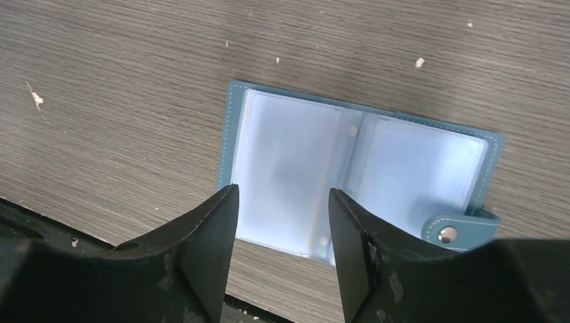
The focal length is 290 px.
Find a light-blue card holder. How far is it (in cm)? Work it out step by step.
Pixel: (307, 144)
Opposite edges: (219, 159), (493, 214)
Span in pixels = sqrt((493 - 219)^2 + (214 - 159)^2) = 279 px
Real span: about 16.9 cm
Depth = focal length * real span / span in pixels = 290 * 16.9 / 279 = 17.6 cm
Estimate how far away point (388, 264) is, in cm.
6.3
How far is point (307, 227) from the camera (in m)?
0.185
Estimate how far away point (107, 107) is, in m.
0.213
